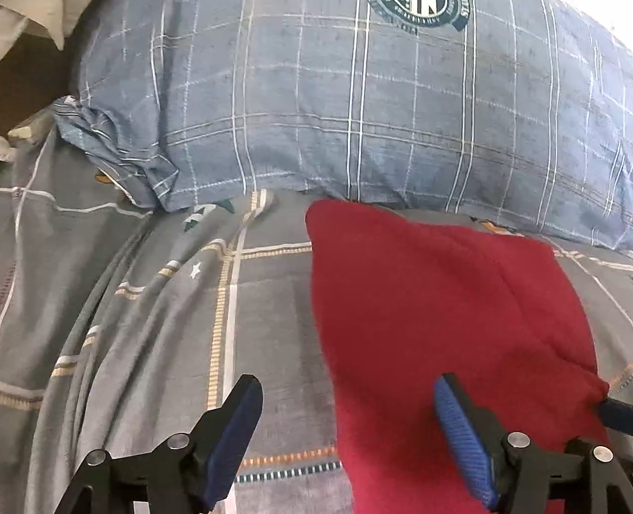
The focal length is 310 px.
Seen from the camera, the spot at pixel (306,63) lies at a depth of 15 in.
The z-distance from the camera to the spot at pixel (359,138) is 16 in.
The spot at pixel (125,445) is at a depth of 6 in.
The camera depth at the spot at pixel (274,491) is 6 in.
In camera coordinates, the spot at pixel (464,75) has a depth of 15 in.
Seen from the camera, the spot at pixel (129,224) lies at a depth of 14 in.
Along the camera's viewing axis, the spot at pixel (285,109) is 15 in out.
A straight line from the spot at pixel (285,109) to the spot at pixel (306,63) would be 3 in long.
